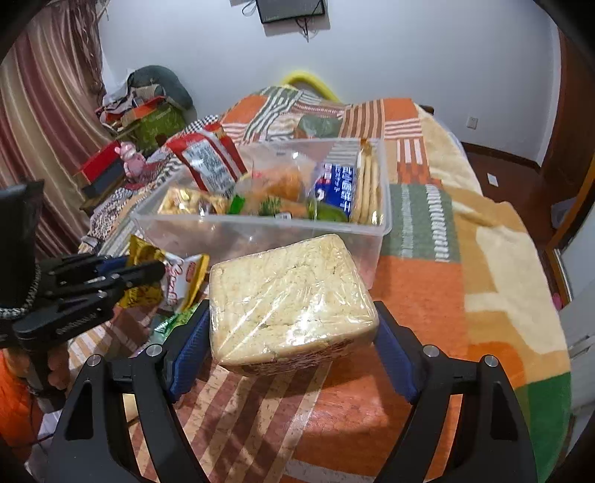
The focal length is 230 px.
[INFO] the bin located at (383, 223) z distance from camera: 5.4 inches.
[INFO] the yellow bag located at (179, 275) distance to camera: 7.1 inches.
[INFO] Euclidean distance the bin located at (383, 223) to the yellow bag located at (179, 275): 6.5 inches.
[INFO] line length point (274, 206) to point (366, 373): 5.5 inches.
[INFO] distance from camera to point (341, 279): 4.0 inches.
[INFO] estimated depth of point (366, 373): 5.2 inches.
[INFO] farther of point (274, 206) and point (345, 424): Point (274, 206).
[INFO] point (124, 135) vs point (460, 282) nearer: Point (460, 282).
